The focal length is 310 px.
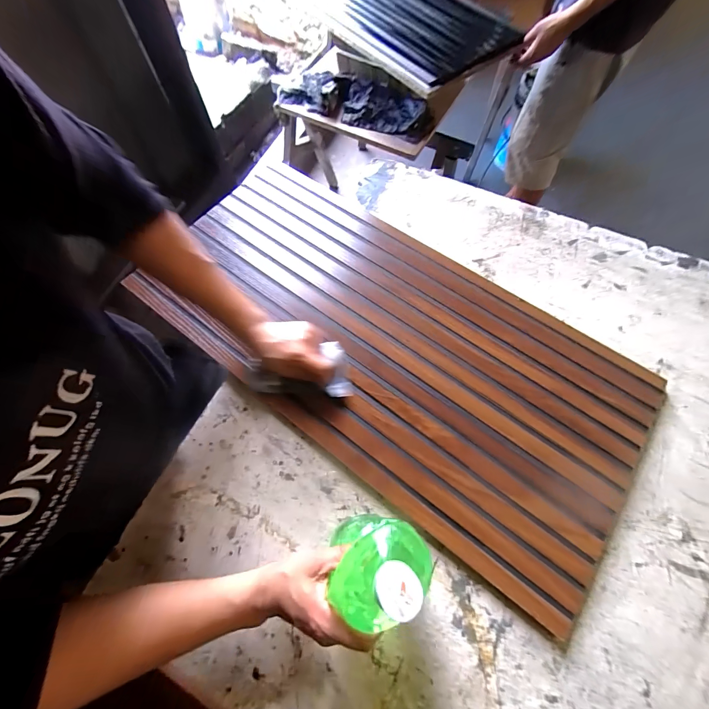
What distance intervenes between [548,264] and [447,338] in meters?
0.251

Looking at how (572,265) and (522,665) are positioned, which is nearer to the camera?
(522,665)

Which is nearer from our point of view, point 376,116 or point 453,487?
point 453,487

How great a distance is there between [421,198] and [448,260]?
15.9 cm

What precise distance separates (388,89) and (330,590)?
50.05 inches

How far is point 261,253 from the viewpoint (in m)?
0.540

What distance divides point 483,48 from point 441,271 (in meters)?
1.189

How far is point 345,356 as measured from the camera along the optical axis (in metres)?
0.455

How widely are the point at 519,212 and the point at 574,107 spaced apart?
85.5 cm

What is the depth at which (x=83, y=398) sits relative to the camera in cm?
21.8

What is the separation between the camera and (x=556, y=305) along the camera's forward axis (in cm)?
51.7

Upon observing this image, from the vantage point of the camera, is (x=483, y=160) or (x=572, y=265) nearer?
(x=572, y=265)

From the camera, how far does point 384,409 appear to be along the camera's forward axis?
0.435 m

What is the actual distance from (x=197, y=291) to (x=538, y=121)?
134.8 cm

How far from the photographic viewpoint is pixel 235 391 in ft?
1.489

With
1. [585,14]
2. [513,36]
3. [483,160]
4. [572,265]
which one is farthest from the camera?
[483,160]

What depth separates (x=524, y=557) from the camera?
363 millimetres

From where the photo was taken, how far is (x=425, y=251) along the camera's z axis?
543mm

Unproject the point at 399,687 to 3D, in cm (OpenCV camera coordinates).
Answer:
(4.9, 35.5, 33.2)

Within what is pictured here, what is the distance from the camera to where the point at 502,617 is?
0.355 metres

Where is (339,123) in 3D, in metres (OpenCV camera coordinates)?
(-0.050, -0.780, 1.067)

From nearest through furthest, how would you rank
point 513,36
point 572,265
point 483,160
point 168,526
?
point 168,526 → point 572,265 → point 513,36 → point 483,160

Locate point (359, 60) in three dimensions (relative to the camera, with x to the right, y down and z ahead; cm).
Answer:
(1.6, -96.1, 103.1)
